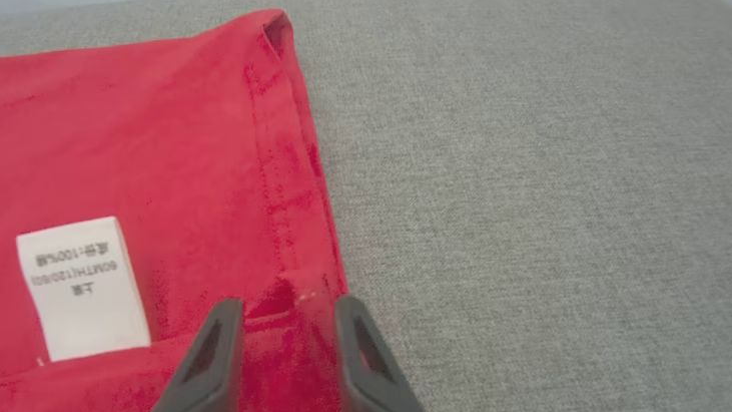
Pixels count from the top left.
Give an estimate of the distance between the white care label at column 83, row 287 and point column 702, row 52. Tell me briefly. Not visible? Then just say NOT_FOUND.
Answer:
About 29.5 cm apart.
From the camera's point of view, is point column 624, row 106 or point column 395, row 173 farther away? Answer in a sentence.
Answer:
It's point column 624, row 106.
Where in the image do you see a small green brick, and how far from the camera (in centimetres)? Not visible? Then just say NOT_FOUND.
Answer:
NOT_FOUND
